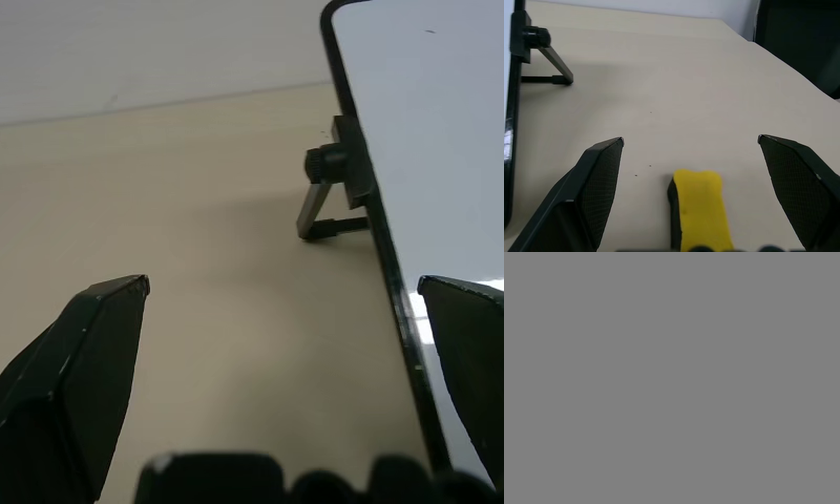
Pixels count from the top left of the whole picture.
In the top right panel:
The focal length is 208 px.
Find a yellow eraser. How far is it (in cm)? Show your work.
Location: (701, 210)
Edges: (671, 212), (725, 209)
Size in pixels = √((725 − 671)² + (212 − 209)²) = 54 px
Actual size ≈ 3.6 cm
Depth = focal length × actual size ÷ size in pixels = 208 × 3.6 ÷ 54 = 13.9 cm
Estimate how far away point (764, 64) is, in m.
0.40
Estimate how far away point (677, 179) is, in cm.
14.4
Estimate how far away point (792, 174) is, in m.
0.08
